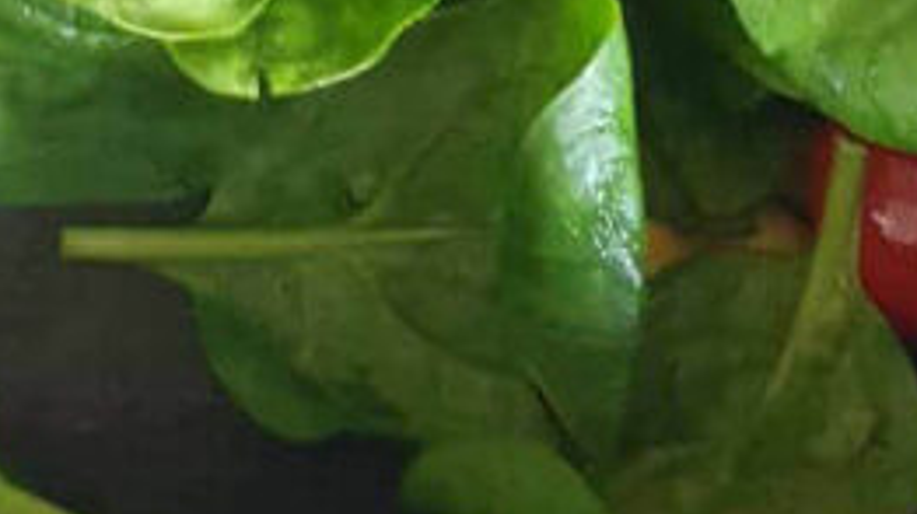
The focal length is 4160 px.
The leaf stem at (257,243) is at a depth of 375 mm.
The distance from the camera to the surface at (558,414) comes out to 368 mm.
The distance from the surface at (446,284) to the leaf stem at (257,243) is 18 mm.
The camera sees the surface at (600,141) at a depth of 354 mm.
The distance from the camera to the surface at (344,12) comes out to 361 mm.
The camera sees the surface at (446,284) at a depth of 369 mm.
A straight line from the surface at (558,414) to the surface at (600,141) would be 29 mm long.
